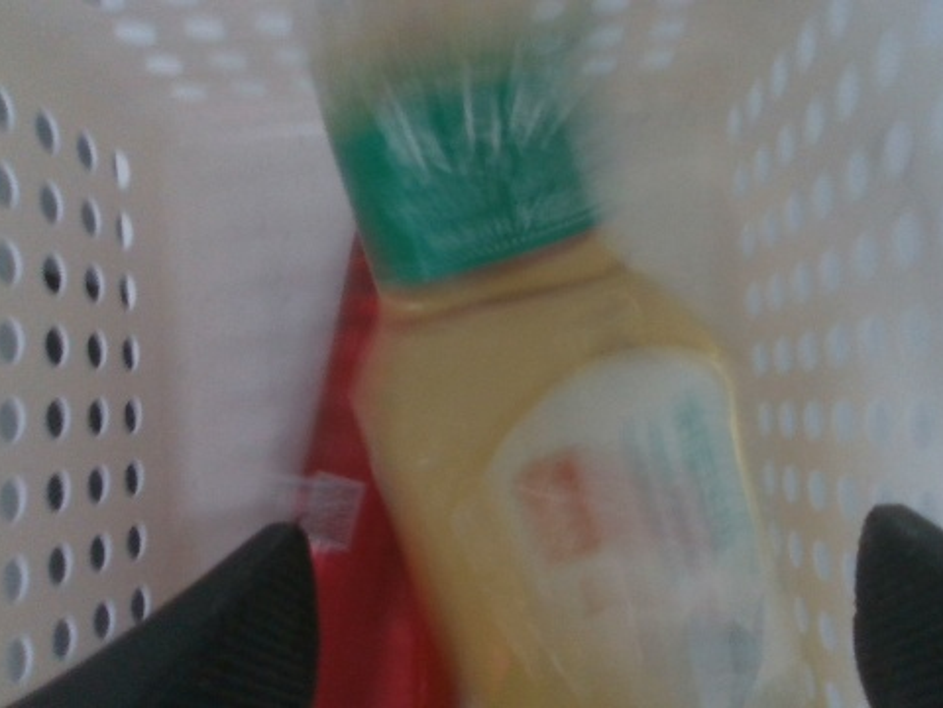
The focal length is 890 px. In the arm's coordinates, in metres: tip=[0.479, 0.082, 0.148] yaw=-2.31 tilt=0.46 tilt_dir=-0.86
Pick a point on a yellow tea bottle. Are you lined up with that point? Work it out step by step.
Yellow tea bottle: pixel (547, 394)
Where the gripper would land: (558, 508)
Error right in the picture ≈ -0.002 m
Error up in the picture ≈ 0.027 m
Picture right, in the arm's axes = (cos(yaw), sin(yaw)) = (cos(-2.31), sin(-2.31)) = (-0.674, -0.739)
Picture up, in the arm's axes = (-sin(yaw), cos(yaw)) = (0.739, -0.674)
Move = error right × picture right + error up × picture up = -0.002 × (-0.674, -0.739) + 0.027 × (0.739, -0.674) = (0.021, -0.017) m
Goal = tip + move = (0.479, 0.082) + (0.021, -0.017) = (0.500, 0.065) m
Distance to move = √(0.021² + (-0.017)²) = 0.027 m
Lined up (within 0.02 m)? 0.027 ≥ 0.02, so no
